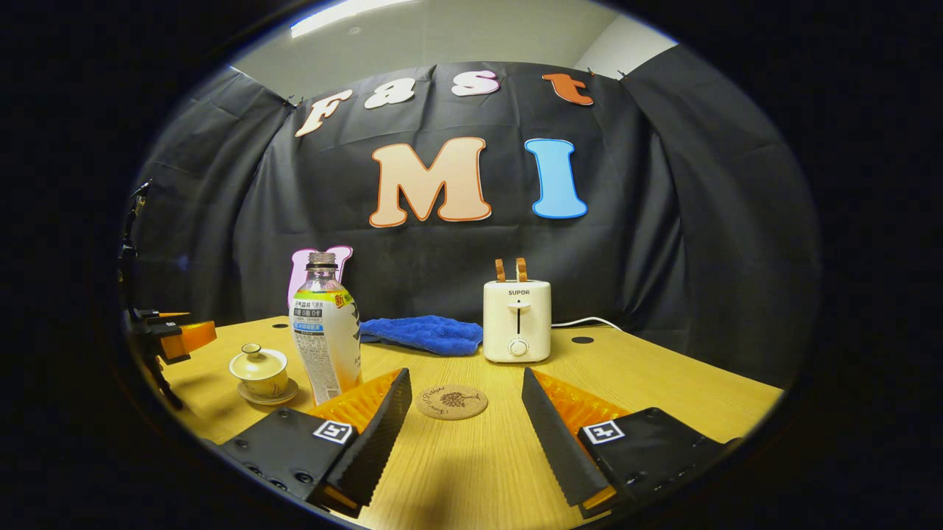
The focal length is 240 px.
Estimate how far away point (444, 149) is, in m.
0.689
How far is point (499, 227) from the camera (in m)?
0.715
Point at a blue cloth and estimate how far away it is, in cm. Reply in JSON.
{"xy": [450, 337], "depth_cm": 53.5}
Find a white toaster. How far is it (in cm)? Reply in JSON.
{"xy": [516, 343], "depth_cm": 42.5}
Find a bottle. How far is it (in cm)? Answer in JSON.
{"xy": [325, 315], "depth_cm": 17.2}
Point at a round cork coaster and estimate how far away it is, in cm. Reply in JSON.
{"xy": [446, 402], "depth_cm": 29.2}
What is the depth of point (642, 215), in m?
0.659
